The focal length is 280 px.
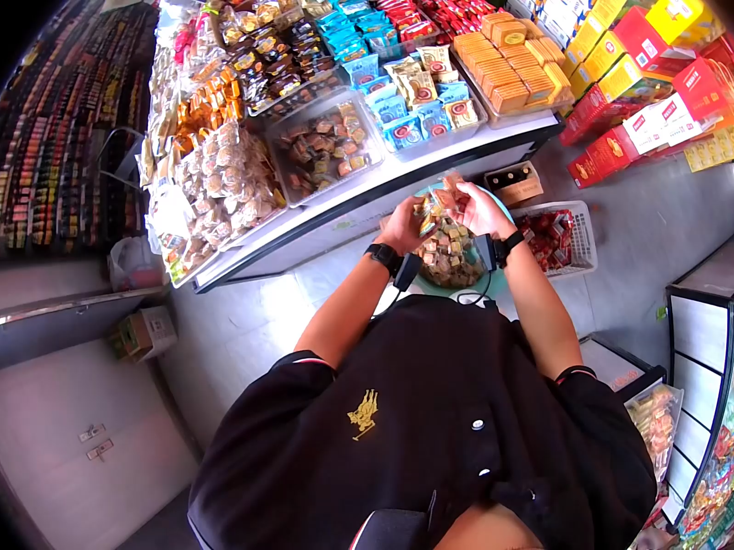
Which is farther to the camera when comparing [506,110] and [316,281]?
[316,281]

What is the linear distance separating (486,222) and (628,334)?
5.109 ft

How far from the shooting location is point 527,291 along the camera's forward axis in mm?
437

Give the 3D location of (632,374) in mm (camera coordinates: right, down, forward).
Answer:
(1168, 430, 765)

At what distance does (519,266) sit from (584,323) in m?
1.329

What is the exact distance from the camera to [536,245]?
49.25 inches

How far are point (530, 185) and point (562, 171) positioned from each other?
1.988ft

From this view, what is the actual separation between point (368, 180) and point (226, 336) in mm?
1672

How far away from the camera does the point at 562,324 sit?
390mm

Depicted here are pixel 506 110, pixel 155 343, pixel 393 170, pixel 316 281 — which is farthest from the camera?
pixel 155 343

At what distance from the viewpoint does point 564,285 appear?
1345 millimetres

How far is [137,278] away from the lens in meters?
1.808

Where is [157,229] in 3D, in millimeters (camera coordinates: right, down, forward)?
(-850, -193, 900)

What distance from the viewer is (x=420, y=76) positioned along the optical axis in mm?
621

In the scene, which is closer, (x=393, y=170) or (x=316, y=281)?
(x=393, y=170)

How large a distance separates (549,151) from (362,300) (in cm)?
171.2

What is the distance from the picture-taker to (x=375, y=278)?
468 millimetres

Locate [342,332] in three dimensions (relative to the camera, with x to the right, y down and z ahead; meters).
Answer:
(-0.037, 0.084, 0.406)

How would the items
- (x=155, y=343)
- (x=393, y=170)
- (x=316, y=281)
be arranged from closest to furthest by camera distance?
(x=393, y=170) < (x=316, y=281) < (x=155, y=343)

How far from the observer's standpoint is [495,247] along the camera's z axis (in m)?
0.466

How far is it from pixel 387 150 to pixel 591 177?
1184 millimetres

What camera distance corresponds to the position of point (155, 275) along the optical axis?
81.55 inches
